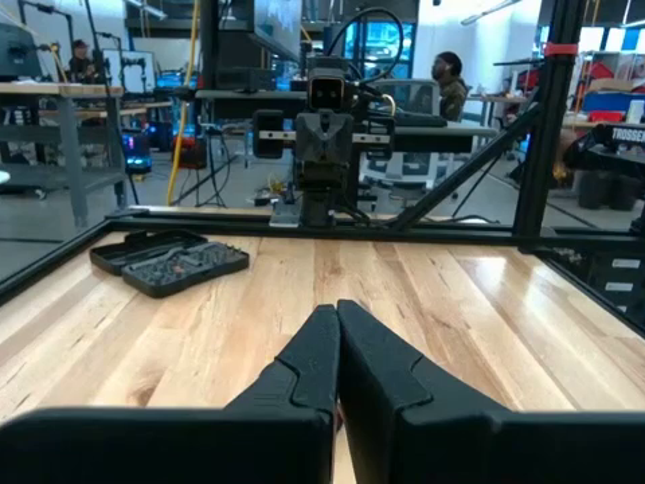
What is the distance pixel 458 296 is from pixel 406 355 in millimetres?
545

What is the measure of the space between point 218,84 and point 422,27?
433.7cm

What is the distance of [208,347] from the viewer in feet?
1.48

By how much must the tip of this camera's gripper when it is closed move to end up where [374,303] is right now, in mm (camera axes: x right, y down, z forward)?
(61, 58, 452)

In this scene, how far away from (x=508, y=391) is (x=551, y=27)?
0.58 m

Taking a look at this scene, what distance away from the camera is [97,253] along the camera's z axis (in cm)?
63.9

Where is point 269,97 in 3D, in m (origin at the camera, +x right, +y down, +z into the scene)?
(-0.131, -0.354, 1.065)

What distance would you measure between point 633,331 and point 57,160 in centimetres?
375.1

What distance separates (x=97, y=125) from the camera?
131.73 inches

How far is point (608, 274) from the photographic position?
2.670 feet

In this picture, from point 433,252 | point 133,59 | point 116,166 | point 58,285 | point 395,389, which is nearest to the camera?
point 395,389

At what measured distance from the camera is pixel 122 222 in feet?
2.56

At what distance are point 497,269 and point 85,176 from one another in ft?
9.67

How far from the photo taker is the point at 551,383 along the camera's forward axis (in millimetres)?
424

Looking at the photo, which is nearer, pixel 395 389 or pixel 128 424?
pixel 128 424

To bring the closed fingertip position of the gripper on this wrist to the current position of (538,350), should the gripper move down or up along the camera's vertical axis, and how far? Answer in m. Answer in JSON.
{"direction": "down", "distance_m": 0.097}

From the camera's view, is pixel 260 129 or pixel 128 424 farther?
pixel 260 129

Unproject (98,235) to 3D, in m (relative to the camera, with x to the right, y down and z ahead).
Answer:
(-0.385, -0.011, 0.728)

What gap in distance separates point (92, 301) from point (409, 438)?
0.56 meters

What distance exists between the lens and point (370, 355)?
0.253 ft

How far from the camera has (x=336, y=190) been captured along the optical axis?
0.77 metres

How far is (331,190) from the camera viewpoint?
76.5 centimetres

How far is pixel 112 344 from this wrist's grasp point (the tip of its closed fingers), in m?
0.41

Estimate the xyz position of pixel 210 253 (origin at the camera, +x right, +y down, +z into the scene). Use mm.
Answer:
(-169, 17, 646)

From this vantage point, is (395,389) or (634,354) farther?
(634,354)

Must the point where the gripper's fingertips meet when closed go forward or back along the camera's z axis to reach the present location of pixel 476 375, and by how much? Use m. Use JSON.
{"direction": "forward", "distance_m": 0.319}

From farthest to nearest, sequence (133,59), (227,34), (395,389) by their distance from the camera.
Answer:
(133,59) > (227,34) > (395,389)
